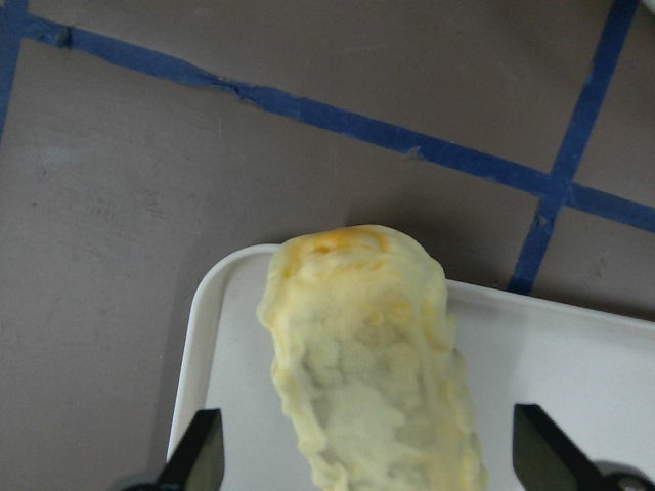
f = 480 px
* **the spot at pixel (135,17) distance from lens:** 0.19 metres
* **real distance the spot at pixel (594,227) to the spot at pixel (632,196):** 0.02 metres
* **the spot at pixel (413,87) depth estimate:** 0.19 metres
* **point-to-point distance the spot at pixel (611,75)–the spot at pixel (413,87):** 0.08 metres
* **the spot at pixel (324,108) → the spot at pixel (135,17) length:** 0.08 metres
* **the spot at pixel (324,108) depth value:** 0.19 metres
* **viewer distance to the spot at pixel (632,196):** 0.20 metres
